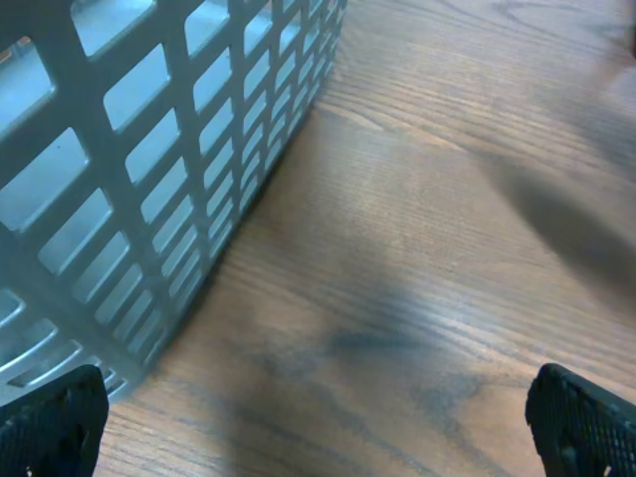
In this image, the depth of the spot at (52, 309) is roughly 13.8 cm.
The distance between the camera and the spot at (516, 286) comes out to 30.4 cm.
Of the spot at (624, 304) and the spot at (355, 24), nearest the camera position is the spot at (624, 304).
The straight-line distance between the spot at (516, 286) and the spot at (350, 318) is 12.1 cm.
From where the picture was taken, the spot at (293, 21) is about 21.8 cm away.
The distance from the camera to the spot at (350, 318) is 28.3 cm.
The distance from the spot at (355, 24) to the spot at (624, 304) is 36.3 cm.
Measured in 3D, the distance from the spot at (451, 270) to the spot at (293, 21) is 19.3 cm.
